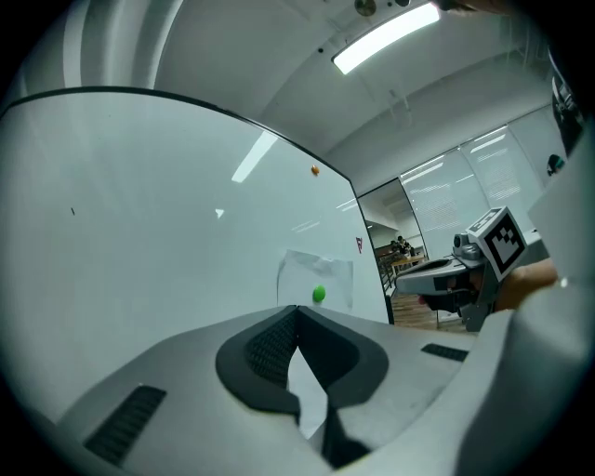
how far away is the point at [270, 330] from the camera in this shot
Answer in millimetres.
73
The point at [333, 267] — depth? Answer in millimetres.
317
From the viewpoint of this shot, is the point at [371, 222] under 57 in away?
No
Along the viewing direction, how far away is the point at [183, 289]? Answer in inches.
4.7
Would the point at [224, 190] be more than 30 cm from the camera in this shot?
No
